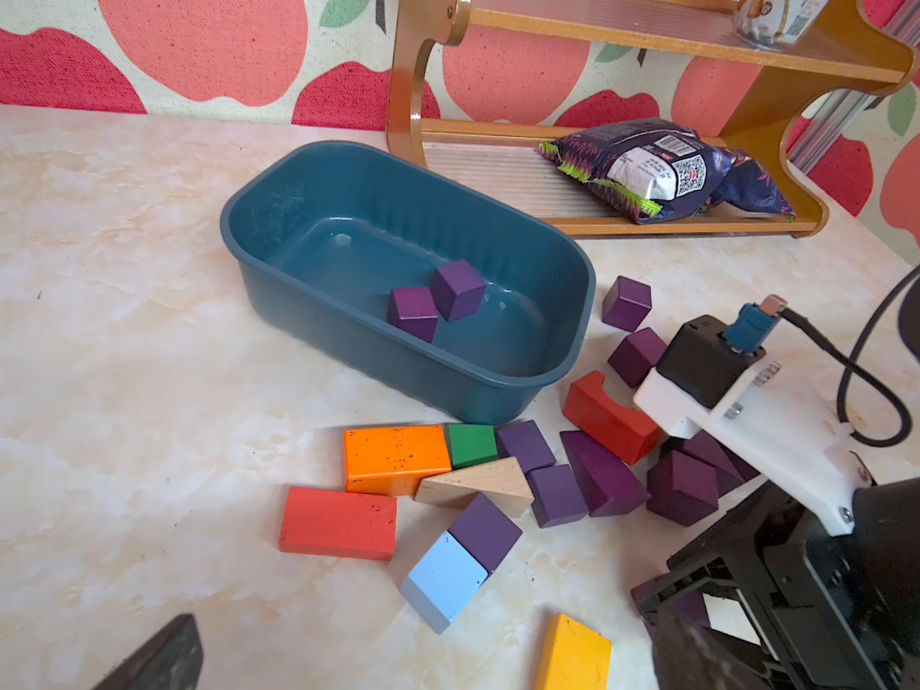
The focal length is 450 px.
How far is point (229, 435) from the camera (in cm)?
27.0
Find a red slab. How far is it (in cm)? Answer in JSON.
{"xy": [338, 522], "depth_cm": 23.7}
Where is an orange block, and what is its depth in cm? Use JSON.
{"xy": [396, 458], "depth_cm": 25.0}
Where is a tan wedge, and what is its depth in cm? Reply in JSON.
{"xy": [476, 482], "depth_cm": 25.0}
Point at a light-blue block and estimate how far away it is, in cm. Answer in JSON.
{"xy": [444, 579], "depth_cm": 21.7}
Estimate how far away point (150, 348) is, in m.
0.294
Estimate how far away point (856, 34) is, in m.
0.466
